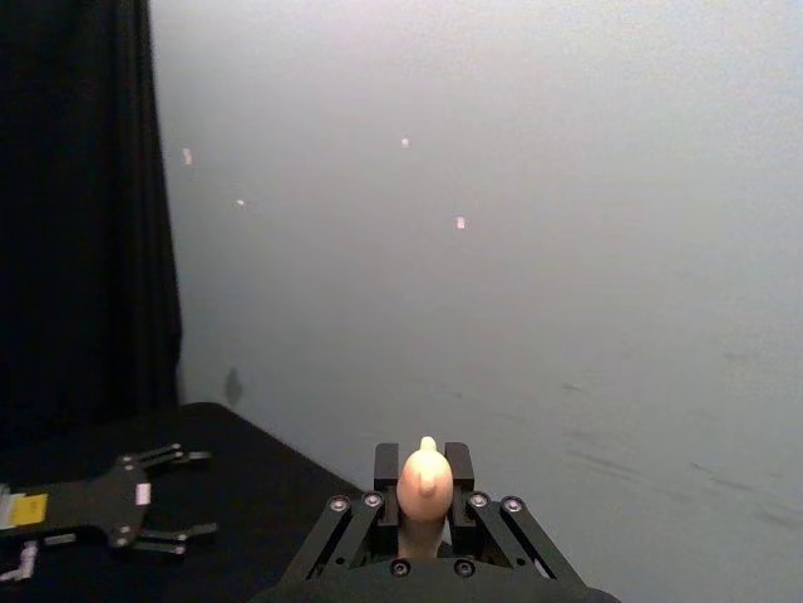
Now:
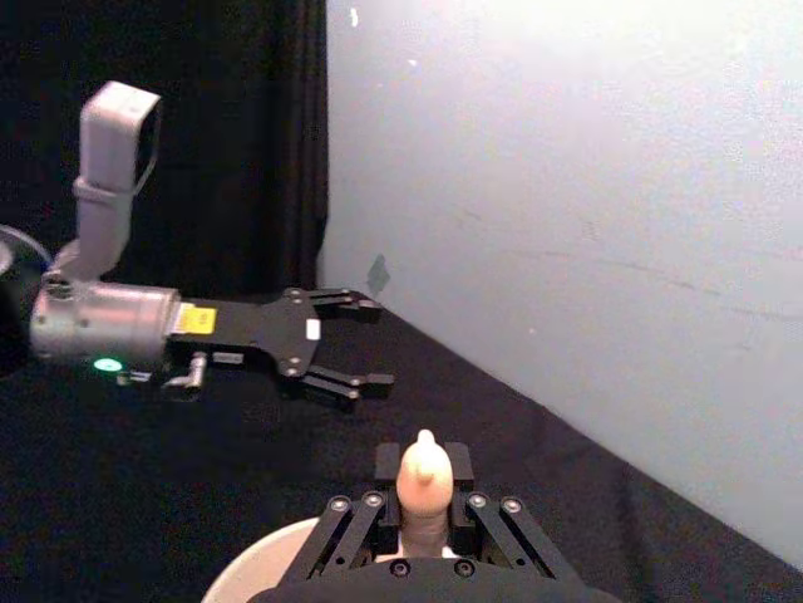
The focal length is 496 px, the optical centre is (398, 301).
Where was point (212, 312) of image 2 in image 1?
[42, 498]
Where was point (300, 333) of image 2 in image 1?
[130, 501]
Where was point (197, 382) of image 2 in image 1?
[28, 573]
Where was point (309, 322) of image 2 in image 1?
[139, 487]
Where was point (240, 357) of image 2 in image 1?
[71, 536]
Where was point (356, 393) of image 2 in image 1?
[183, 548]
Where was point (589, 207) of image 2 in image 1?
[387, 333]
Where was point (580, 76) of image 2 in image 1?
[366, 229]
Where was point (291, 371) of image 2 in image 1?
[121, 541]
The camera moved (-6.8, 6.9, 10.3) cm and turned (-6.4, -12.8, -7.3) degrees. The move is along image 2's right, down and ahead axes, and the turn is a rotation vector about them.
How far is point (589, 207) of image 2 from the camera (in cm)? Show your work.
Same point in image 1: (387, 333)
Lens distortion: small
Corrected for the turn = (387, 333) rotated by (6.4, 12.8, 7.3) degrees = (498, 283)
Shift in x = 498 - 589 = -91 px
Pixels from centre = 498 - 398 = 100 px
Depth = (focal length * move right - pixels from centre * move ahead) / shift = (496 * (-6.8) - 100 * 10.3) / (-91) = (-3372.8 - 1030) / (-91) = -4402.8 / (-91) = 48.4 cm
